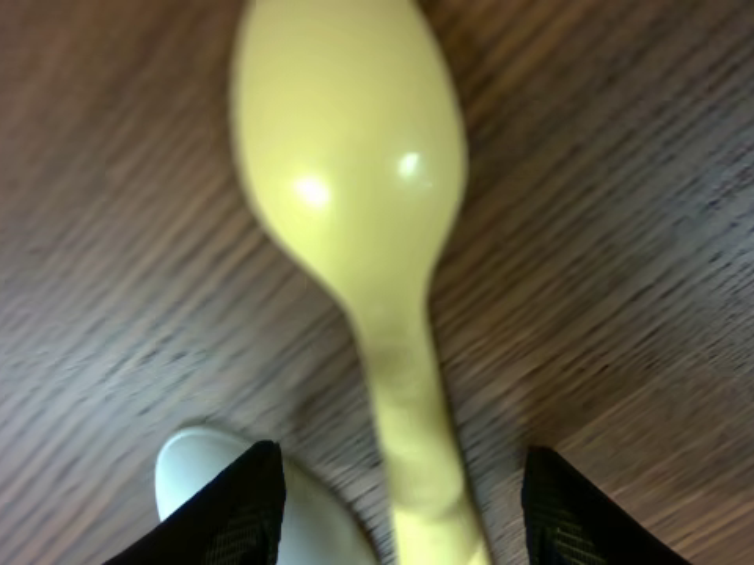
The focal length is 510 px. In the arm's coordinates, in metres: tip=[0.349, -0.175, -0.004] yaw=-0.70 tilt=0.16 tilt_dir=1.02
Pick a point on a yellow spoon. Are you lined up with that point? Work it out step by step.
Yellow spoon: pixel (349, 142)
Where the gripper would land: (402, 449)
Offset right in the image ~ -0.008 m
Offset up in the image ~ 0.059 m
Image right, in the arm's axes = (cos(yaw), sin(yaw)) = (cos(-0.70), sin(-0.70)) = (0.765, -0.644)
Image up, in the arm's axes = (-sin(yaw), cos(yaw)) = (0.644, 0.765)
Move = offset right * image right + offset up * image up = -0.008 * (0.765, -0.644) + 0.059 * (0.644, 0.765) = (0.032, 0.050) m
New position = tip + move = (0.349, -0.175) + (0.032, 0.050) = (0.381, -0.125) m
Distance to move = sqrt(0.032**2 + 0.050**2) = 0.059 m
Lined up (within 0.02 m)? 0.059 >= 0.02, so no
